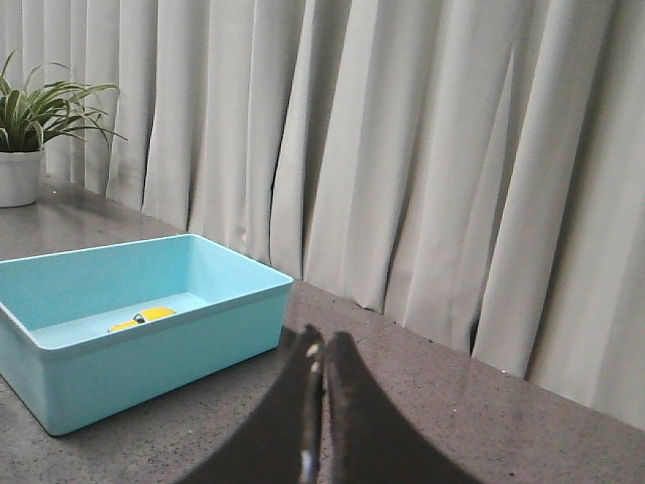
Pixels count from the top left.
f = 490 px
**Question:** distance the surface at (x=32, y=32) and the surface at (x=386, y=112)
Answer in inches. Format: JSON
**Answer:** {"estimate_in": 46.7}

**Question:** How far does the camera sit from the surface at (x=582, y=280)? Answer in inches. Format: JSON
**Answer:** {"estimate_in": 25.8}

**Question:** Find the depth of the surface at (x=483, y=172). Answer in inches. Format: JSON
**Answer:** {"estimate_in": 27.2}

